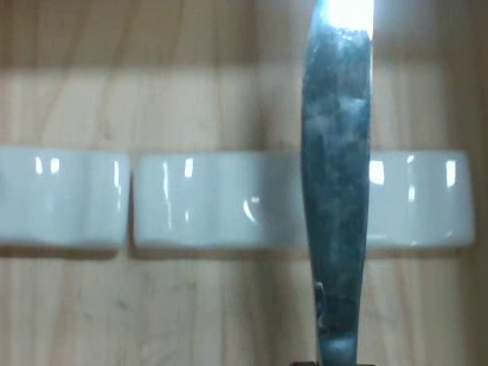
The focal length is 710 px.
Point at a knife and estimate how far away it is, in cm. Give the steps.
Pixel: (338, 58)
Endpoints: (304, 198), (368, 200)
Size in the image = sqrt((368 - 304)^2 + (200 - 198)^2) = 64 px
True size: about 1.5 cm
Depth = focal length * true size / size in the image = 710 * 1.5 / 64 = 16.6 cm
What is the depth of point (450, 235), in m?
0.240
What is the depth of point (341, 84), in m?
0.172
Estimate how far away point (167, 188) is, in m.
0.239
